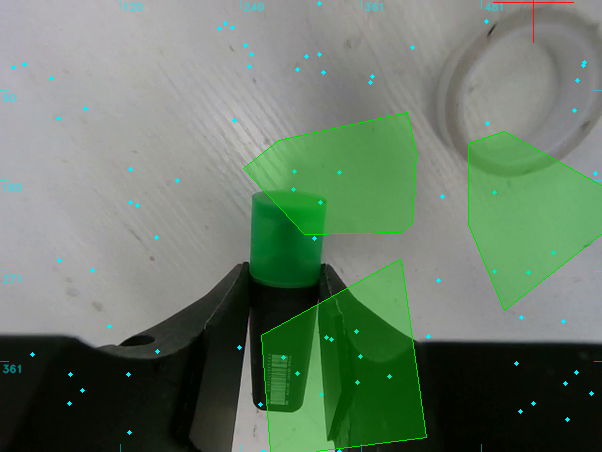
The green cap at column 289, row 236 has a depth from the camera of 4.8 inches.
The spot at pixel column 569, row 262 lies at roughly 6.0 inches from the camera.
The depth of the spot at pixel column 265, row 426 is 8.5 inches.
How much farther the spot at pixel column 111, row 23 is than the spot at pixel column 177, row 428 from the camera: 3.1 inches.
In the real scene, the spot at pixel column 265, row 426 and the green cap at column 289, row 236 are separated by 5.8 inches, point to point.
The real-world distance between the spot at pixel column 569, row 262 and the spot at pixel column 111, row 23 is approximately 8.2 inches.
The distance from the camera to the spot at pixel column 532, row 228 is 5.9 inches.
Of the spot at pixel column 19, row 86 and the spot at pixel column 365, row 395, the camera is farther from the spot at pixel column 19, row 86.
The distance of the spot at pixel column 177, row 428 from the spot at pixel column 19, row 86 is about 6.5 inches.
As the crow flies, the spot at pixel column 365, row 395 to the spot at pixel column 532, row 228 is 5.2 inches.
